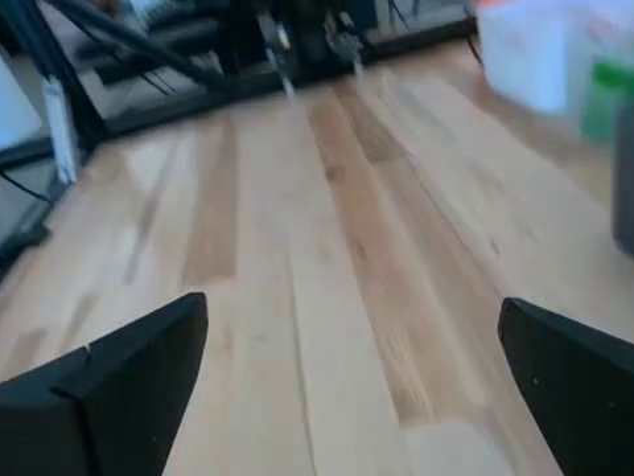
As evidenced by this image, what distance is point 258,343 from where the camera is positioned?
26.8 centimetres

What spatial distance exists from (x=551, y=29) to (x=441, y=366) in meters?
0.310

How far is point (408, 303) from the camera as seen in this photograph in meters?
0.265

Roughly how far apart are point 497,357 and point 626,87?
8.69 inches

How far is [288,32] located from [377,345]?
1.766 ft

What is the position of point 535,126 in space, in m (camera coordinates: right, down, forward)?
(0.203, -0.104, 0.399)

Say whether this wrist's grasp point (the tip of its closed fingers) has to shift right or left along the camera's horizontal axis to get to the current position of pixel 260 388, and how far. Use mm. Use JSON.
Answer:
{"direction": "left", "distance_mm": 41}

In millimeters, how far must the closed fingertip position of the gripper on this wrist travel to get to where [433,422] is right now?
125

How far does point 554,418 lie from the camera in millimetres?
86

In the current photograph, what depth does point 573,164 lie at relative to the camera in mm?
339

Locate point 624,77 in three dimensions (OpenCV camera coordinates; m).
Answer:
(0.213, -0.111, 0.297)

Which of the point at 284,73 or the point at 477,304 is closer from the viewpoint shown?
the point at 477,304

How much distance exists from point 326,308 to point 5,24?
627 millimetres

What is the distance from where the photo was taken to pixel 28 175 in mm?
627

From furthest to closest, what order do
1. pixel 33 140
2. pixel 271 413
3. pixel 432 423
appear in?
pixel 33 140 > pixel 271 413 > pixel 432 423

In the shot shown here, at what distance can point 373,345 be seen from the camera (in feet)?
0.807

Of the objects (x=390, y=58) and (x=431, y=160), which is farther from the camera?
(x=390, y=58)

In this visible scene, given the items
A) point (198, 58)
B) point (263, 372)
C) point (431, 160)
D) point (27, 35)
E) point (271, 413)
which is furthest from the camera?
point (198, 58)

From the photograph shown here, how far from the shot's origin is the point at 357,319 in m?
0.265

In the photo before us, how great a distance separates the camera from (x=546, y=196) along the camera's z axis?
31.6cm

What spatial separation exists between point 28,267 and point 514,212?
1.428ft

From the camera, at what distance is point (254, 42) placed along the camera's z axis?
1022mm

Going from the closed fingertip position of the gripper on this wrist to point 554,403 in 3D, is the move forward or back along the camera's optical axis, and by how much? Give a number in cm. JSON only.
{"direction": "back", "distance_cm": 2.3}

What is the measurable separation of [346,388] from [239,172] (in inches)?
11.79

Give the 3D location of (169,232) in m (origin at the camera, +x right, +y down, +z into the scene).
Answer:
(-0.138, -0.005, 0.401)

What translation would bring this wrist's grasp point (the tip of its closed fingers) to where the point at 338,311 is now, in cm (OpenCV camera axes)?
(0.4, 2.8, 16.5)

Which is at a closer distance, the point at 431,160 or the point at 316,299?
the point at 316,299
